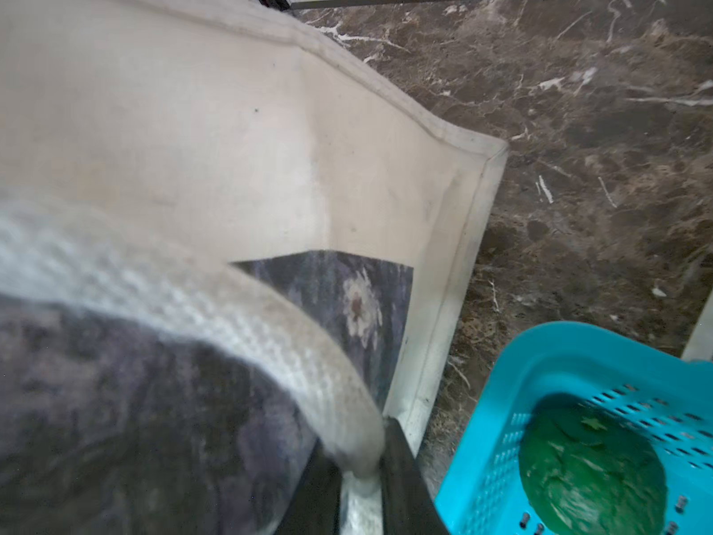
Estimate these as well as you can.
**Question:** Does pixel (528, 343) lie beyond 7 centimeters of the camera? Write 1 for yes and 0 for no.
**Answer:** 1

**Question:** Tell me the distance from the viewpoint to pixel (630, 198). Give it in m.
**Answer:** 0.225 meters.

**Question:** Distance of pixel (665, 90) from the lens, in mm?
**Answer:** 232 millimeters.

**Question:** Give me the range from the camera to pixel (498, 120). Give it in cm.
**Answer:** 28.7 centimeters.

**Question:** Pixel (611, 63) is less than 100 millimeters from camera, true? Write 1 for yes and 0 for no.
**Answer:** 0

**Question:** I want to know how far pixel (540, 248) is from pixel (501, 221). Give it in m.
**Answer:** 0.038 meters.

